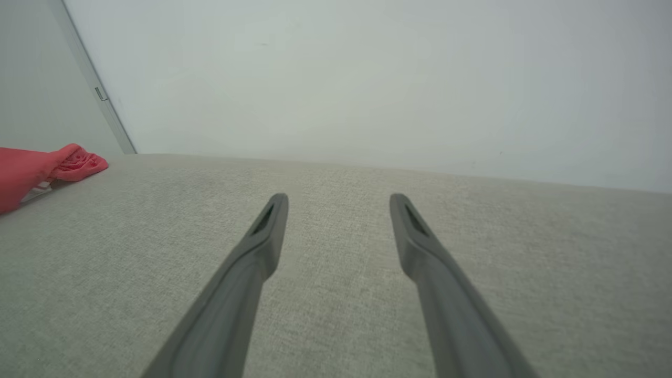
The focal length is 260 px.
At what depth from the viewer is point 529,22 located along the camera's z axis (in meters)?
0.327

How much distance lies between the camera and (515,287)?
0.151 metres

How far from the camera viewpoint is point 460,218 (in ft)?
0.707

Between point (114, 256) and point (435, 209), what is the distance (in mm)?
279

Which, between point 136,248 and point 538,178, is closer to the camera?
point 136,248

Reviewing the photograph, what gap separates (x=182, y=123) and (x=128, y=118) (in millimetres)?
214

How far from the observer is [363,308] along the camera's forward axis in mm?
149

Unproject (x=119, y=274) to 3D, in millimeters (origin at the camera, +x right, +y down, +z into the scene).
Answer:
(-165, 67, 190)

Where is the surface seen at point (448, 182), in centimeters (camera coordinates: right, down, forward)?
(12.3, -0.5, 27.6)

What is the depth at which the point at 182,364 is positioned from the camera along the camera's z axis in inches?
2.00

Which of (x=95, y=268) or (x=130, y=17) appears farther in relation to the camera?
(x=130, y=17)

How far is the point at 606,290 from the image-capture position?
0.143 meters

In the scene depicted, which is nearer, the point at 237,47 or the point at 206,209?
the point at 206,209

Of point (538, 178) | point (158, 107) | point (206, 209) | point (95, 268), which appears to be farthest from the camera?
point (158, 107)

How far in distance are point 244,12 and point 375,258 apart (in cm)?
49.5

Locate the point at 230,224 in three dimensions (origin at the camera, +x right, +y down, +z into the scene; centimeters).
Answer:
(-9.5, 3.5, 23.2)

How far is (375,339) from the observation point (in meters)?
0.133

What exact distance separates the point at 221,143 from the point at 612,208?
685 mm

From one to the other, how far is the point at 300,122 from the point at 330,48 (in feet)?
0.499

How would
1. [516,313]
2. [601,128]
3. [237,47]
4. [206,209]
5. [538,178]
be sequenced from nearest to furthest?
1. [516,313]
2. [206,209]
3. [601,128]
4. [538,178]
5. [237,47]

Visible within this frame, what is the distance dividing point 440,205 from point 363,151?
0.283m

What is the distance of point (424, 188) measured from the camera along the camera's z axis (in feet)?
0.879

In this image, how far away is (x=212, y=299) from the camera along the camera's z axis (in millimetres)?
64
